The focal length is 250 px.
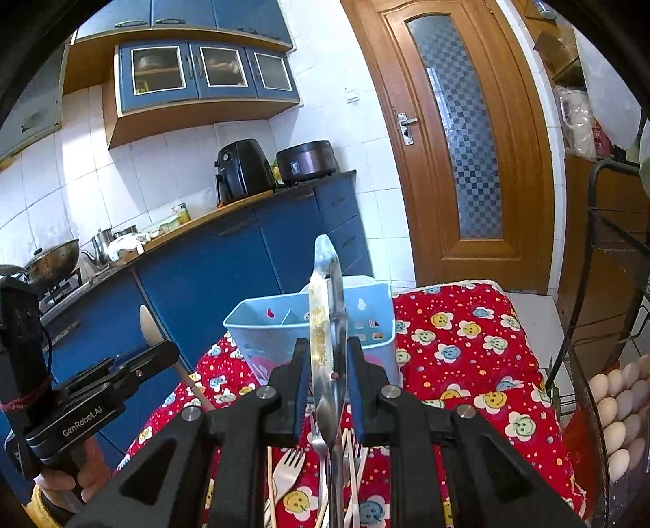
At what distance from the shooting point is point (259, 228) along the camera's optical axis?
0.862 metres

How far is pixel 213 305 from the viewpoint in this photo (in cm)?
72.6

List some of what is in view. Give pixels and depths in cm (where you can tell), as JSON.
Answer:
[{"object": "spoon", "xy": [150, 325], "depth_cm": 15.4}, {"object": "black wire basket", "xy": [585, 365]}, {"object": "caddy", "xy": [264, 325]}]

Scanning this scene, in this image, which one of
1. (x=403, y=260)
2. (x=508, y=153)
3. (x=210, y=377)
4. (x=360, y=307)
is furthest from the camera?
(x=403, y=260)

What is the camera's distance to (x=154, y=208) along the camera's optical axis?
0.930m

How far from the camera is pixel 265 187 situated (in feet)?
3.467

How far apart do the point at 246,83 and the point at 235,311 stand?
1241mm

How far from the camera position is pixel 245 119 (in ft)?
4.181

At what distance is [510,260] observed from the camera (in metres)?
1.086

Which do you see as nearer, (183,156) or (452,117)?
(452,117)

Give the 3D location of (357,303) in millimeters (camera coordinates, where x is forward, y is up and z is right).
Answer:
(281, -24, 36)

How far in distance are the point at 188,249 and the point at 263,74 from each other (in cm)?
110.6

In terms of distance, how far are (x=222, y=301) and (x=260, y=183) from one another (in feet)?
1.905

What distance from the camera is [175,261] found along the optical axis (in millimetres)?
608

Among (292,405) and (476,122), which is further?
(476,122)

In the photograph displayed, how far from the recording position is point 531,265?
1021mm

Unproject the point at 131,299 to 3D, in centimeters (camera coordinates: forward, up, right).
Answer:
(50.8, -4.7, -51.1)

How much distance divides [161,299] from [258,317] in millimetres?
443
